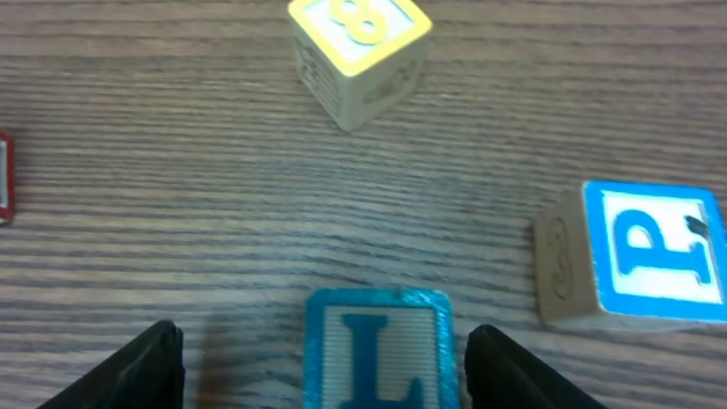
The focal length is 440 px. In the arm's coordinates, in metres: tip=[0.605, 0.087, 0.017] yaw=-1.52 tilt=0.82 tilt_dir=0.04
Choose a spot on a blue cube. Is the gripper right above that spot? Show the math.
Blue cube: at (381, 371)
Where the gripper would land: (334, 346)
Gap right in the picture ≈ 0.010 m
Gap up in the picture ≈ -0.005 m
Picture right, in the arm's axes = (cos(yaw), sin(yaw)) = (cos(-1.52), sin(-1.52)) = (0.051, -0.999)
Picture up, in the arm's axes = (-sin(yaw), cos(yaw)) = (0.999, 0.051)
Move = gap right · picture right + gap up · picture up = 0.010 · (0.051, -0.999) + (-0.005) · (0.999, 0.051) = (-0.004, -0.010) m
Goal = tip + move = (0.605, 0.087) + (-0.004, -0.010) = (0.601, 0.077) m
Length of the move = √((-0.004)² + (-0.010)²) = 0.011 m
Lined up (within 0.02 m)? 0.011 < 0.02, so yes
